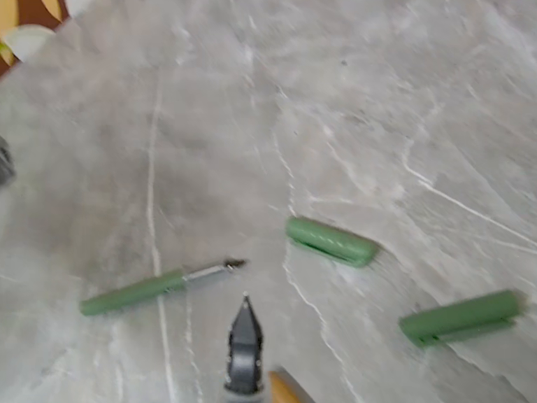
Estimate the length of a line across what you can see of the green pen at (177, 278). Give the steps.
Actual span ≈ 11.7 cm
Edges: (80, 311), (237, 259)
Apparent span = √((237 − 80)² + (311 − 259)²) = 165 px
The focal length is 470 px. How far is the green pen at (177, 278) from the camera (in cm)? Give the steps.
Depth = focal length × actual span / apparent span = 470 × 11.7 / 165 = 33.3 cm
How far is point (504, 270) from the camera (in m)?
0.261
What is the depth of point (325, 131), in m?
0.359
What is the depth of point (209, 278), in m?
0.322
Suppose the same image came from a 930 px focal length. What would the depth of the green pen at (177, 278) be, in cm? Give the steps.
Depth = focal length × actual span / apparent span = 930 × 11.7 / 165 = 65.9 cm
